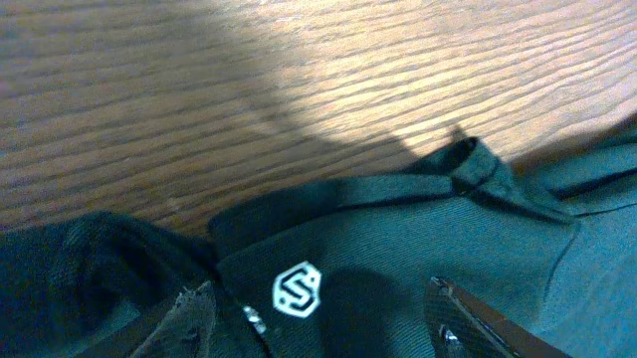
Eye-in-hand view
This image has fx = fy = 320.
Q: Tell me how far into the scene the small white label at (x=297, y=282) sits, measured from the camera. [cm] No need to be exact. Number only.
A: 12
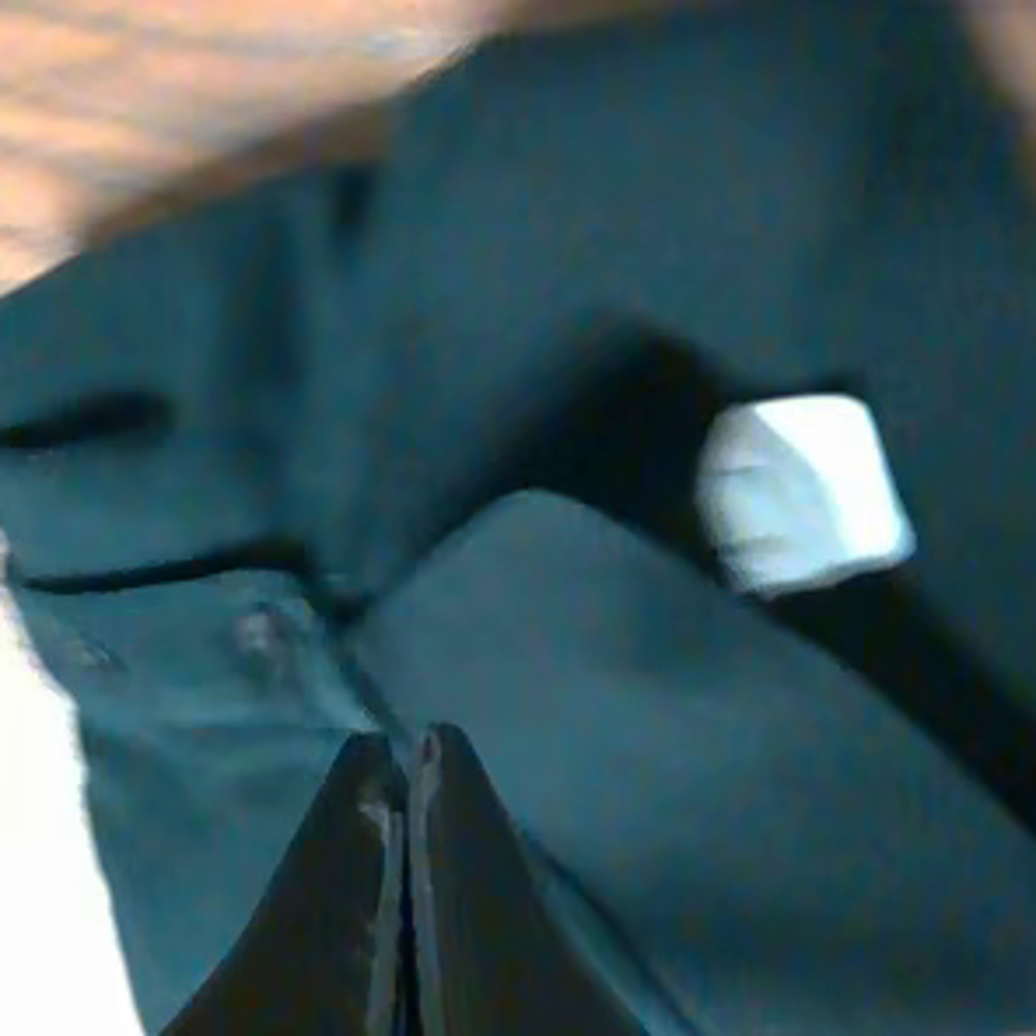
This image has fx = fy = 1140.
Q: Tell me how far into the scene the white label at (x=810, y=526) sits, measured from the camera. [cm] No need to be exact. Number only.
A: 18
